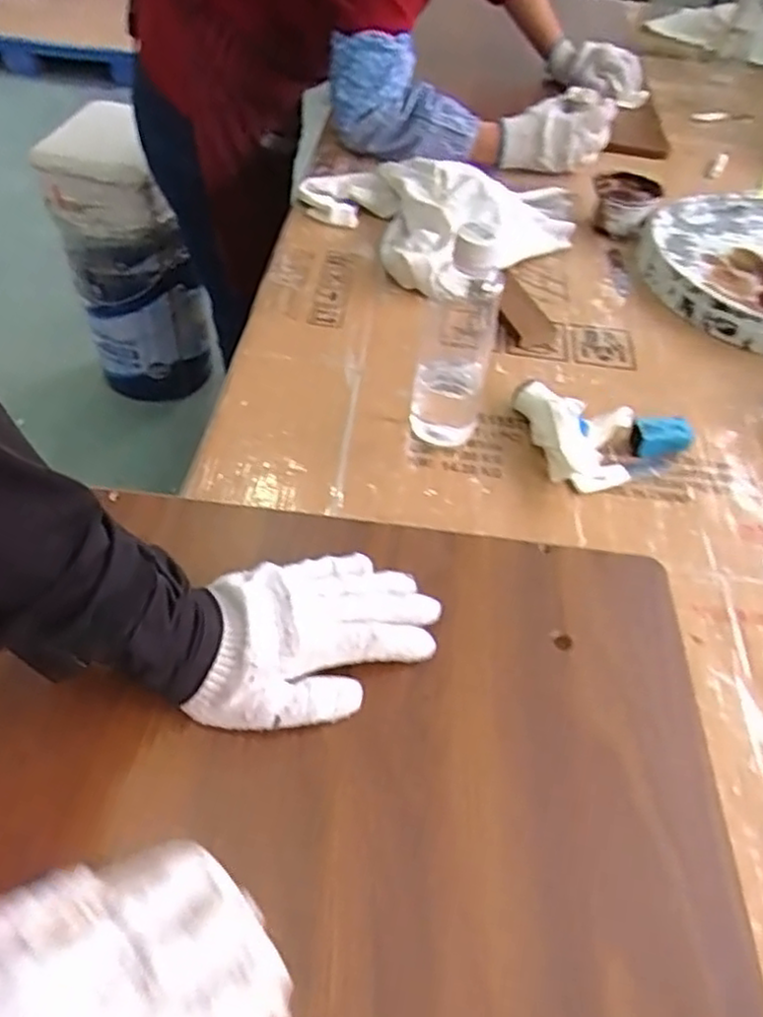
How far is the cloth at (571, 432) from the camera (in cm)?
60.2
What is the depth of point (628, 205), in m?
0.818
